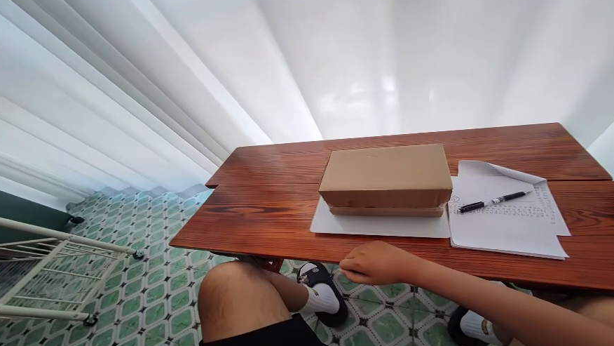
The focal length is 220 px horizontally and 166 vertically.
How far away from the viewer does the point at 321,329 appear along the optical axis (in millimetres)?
685

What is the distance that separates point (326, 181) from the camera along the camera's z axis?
390mm

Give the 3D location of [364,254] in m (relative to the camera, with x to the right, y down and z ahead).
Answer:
(0.091, 0.171, 0.332)

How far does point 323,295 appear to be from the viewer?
69.4 centimetres

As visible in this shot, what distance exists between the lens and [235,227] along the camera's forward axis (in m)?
0.540

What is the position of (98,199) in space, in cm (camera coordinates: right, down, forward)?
(-166.4, 29.6, 199.6)

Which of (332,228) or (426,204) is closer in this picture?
(426,204)

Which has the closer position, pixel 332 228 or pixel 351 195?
pixel 351 195

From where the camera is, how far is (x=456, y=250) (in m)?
0.327

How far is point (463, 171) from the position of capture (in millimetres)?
456

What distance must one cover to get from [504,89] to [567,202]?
0.381m

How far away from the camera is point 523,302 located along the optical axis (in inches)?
8.39

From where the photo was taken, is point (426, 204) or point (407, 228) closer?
point (426, 204)

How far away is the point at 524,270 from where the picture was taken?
272 mm

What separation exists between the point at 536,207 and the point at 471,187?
0.362 feet

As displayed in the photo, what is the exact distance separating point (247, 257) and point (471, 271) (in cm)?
49.0

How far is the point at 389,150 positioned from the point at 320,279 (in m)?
0.666

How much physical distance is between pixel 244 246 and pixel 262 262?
15.6cm

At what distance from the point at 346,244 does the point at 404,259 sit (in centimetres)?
12.7

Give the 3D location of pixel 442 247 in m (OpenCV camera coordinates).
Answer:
(0.232, 0.169, 0.343)

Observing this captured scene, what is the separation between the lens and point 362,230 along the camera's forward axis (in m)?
0.409
